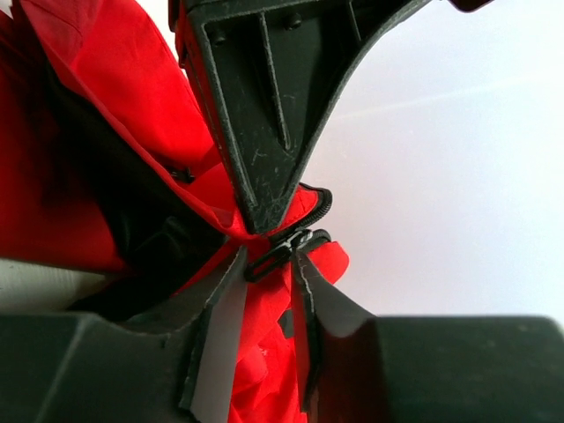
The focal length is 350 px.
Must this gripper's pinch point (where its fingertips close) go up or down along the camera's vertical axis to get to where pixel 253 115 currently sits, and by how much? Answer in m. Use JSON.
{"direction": "up", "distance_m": 0.055}

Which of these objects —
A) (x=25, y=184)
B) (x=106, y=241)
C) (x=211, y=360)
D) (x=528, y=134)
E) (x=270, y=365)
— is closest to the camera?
(x=211, y=360)

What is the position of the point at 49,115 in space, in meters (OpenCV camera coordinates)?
(-0.137, -0.060, 0.201)

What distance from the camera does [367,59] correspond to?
2.394ft

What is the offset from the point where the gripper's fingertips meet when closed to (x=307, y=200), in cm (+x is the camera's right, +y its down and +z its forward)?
(1.8, -2.4, 1.2)

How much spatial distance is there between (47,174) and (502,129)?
0.750 meters

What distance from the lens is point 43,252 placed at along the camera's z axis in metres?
0.205

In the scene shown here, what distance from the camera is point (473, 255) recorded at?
0.698 meters

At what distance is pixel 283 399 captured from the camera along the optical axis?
1.571ft

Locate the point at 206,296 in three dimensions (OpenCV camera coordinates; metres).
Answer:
(-0.020, 0.021, 0.090)

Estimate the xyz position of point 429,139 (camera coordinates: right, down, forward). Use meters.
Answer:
(0.303, -0.159, 0.707)

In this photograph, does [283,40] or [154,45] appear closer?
[283,40]

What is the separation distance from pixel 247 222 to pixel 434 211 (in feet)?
2.172

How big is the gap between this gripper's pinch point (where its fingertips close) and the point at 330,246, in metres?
0.039

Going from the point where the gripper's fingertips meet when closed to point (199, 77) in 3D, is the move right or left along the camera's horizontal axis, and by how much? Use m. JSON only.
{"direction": "left", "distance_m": 0.024}

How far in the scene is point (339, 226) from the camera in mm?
767

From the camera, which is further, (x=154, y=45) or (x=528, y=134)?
(x=528, y=134)

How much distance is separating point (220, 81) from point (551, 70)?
0.765 metres

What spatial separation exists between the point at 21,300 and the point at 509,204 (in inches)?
30.18

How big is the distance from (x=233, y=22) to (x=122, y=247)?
0.195 meters

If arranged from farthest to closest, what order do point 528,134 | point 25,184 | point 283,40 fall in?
point 528,134 → point 25,184 → point 283,40

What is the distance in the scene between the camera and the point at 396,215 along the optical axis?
2.410 ft

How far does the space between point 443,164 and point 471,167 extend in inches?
2.10

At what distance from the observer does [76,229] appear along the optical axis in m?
0.219

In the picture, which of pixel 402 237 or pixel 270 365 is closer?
pixel 270 365

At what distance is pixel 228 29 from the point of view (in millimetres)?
119

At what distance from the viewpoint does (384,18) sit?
13.4 cm
